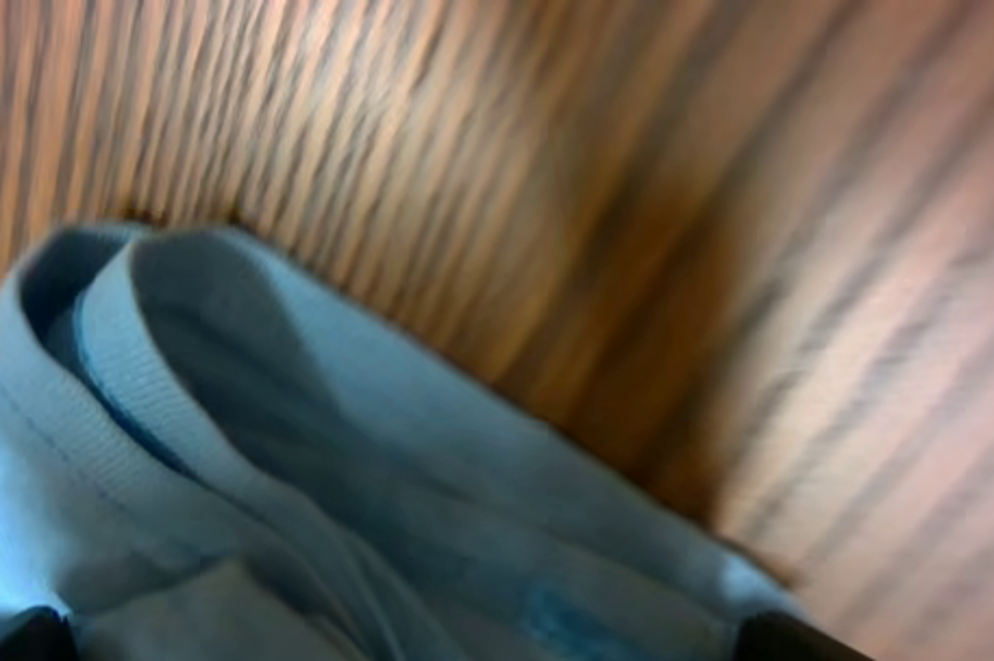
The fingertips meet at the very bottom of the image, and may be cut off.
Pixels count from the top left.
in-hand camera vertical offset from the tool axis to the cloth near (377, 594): up by 0.7 centimeters
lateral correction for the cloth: left by 0.3 centimeters
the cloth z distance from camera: 9.4 centimeters
